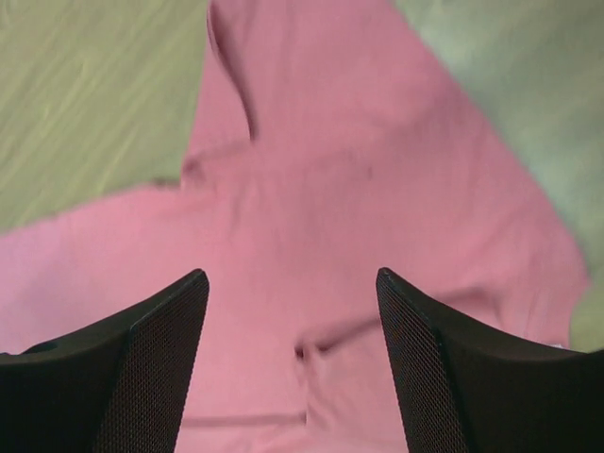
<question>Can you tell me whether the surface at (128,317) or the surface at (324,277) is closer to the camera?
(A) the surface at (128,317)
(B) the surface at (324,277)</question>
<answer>A</answer>
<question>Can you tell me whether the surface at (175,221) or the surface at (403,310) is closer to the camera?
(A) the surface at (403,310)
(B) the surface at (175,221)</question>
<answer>A</answer>
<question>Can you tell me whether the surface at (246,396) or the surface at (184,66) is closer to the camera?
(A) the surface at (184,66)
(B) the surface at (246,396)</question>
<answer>A</answer>
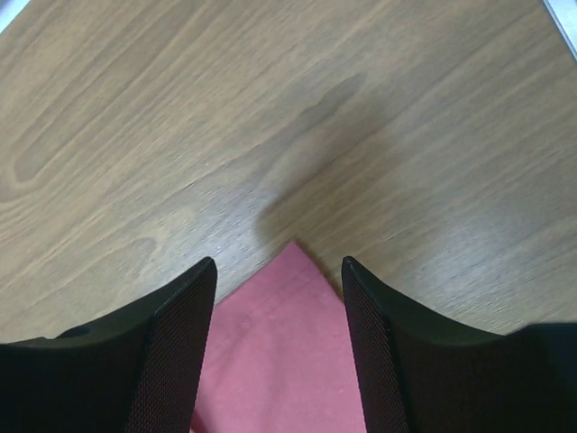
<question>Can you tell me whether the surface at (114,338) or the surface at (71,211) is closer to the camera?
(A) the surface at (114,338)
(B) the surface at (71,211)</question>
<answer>A</answer>
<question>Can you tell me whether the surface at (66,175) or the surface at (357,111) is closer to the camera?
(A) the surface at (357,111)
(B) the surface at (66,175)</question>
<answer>A</answer>
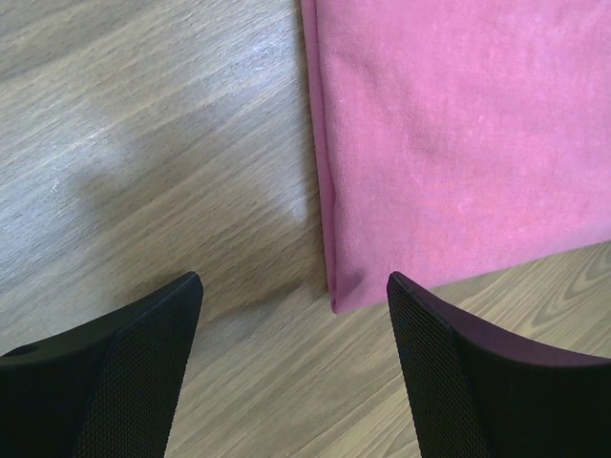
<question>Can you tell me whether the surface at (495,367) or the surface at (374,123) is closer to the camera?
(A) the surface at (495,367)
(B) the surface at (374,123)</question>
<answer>A</answer>
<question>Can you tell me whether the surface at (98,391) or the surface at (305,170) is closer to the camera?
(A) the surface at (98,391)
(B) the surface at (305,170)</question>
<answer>A</answer>
